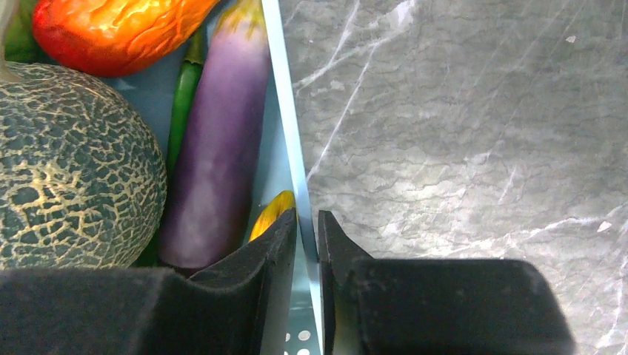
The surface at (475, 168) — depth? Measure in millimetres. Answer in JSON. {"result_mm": 215}
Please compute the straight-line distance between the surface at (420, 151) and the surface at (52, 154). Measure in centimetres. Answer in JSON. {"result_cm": 19.0}
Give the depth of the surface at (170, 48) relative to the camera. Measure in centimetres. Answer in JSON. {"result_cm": 16.4}
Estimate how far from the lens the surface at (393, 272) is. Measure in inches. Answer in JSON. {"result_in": 1.3}
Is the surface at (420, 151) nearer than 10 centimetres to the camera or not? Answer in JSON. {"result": false}
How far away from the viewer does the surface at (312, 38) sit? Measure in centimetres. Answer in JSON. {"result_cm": 19.1}
